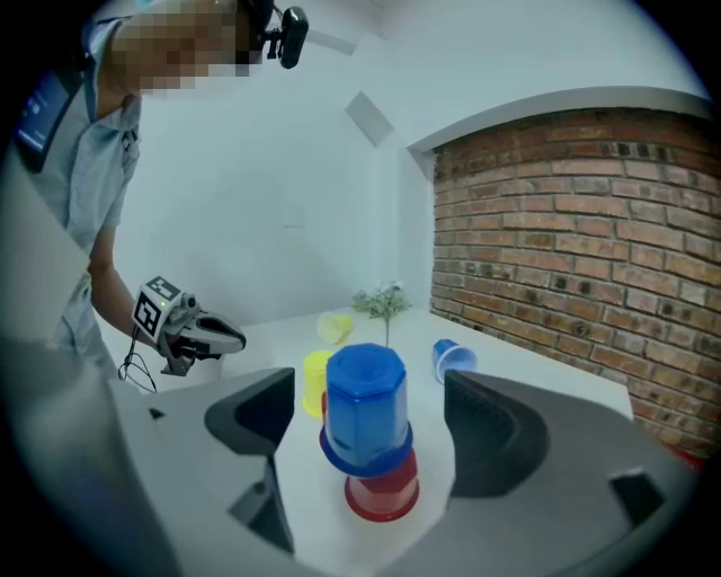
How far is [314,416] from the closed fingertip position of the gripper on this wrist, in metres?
0.170

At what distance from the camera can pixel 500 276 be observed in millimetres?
501

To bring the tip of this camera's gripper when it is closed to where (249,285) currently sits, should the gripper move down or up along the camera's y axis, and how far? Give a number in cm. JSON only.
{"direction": "up", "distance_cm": 5.7}

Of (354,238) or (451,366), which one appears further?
(354,238)

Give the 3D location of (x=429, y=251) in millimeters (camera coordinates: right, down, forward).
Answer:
(296, -162, 745)

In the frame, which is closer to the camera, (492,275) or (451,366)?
(451,366)

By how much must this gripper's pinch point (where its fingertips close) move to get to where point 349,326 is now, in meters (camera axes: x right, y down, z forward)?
(-0.035, 0.051, 0.332)

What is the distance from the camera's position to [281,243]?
22.51 inches

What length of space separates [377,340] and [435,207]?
2.105 feet

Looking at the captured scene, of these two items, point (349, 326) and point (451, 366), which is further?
point (349, 326)

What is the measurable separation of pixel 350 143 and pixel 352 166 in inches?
4.52

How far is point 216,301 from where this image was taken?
1.586 ft

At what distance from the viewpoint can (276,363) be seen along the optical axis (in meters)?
0.310

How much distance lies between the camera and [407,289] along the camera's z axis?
718 mm

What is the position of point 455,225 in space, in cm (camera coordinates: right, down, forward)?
(37.1, -25.1, 62.9)

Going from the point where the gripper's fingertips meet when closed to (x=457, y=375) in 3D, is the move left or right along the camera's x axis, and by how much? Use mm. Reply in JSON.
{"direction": "right", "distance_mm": 48}

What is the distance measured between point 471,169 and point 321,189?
23.47 inches

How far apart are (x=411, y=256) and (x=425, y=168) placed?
0.418 metres

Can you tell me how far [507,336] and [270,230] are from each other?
929 mm

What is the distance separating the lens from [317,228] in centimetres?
62.8

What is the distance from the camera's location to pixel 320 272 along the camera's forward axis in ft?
2.180

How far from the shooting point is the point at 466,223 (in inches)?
23.02

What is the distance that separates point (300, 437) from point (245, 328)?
16.84 inches

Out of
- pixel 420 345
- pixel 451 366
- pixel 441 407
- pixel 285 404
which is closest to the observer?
pixel 285 404

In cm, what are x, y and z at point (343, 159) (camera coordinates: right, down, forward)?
(-9.6, -54.4, 62.0)

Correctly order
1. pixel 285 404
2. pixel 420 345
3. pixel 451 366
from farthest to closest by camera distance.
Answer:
pixel 420 345 → pixel 451 366 → pixel 285 404

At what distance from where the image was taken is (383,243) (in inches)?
28.44
